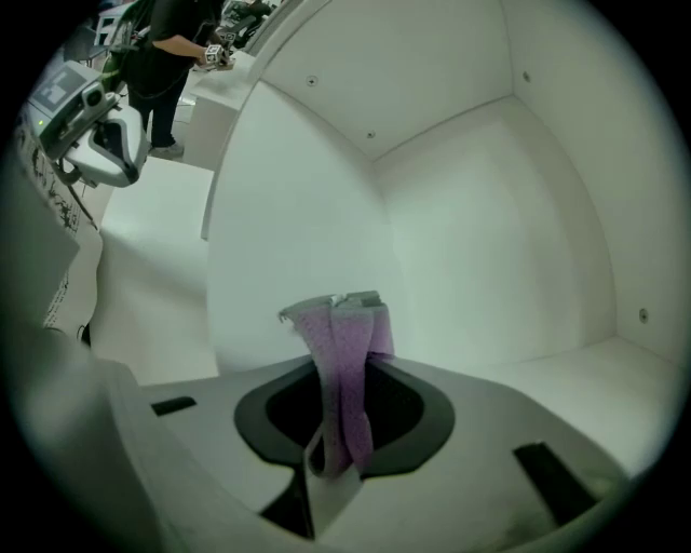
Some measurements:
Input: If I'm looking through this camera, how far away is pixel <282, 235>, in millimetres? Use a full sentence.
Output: Relative to the camera, pixel <282, 235> sits at a depth of 119 millimetres.
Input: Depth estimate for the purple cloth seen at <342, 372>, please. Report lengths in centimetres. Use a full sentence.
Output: The purple cloth seen at <342, 372> lies at roughly 8.8 centimetres from the camera.
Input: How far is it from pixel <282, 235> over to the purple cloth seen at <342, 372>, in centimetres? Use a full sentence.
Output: The 3D distance between pixel <282, 235> and the purple cloth seen at <342, 372> comes to 10.4 centimetres.
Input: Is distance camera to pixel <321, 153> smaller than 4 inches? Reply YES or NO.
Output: NO
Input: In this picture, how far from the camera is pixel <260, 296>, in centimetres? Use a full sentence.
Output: From where the picture was taken, pixel <260, 296> is about 9.8 centimetres away.
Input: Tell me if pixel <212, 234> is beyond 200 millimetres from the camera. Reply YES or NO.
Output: NO
